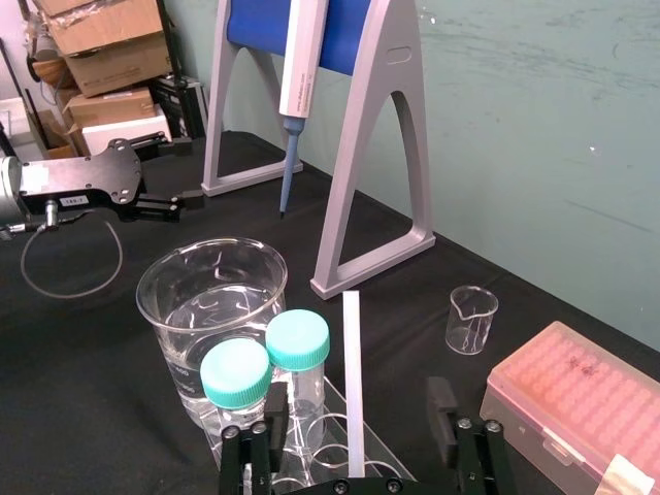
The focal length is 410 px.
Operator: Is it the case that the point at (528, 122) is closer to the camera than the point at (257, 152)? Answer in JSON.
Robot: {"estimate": true}
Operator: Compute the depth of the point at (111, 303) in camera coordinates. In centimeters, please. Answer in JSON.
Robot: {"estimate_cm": 41.3}
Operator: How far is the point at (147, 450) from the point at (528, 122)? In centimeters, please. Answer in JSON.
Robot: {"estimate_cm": 65.4}
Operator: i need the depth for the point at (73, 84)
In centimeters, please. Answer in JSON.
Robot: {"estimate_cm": 184.1}
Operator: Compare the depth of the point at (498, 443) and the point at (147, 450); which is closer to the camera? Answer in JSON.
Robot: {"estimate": "point at (498, 443)"}
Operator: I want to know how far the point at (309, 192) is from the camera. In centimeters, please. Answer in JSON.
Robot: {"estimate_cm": 60.2}
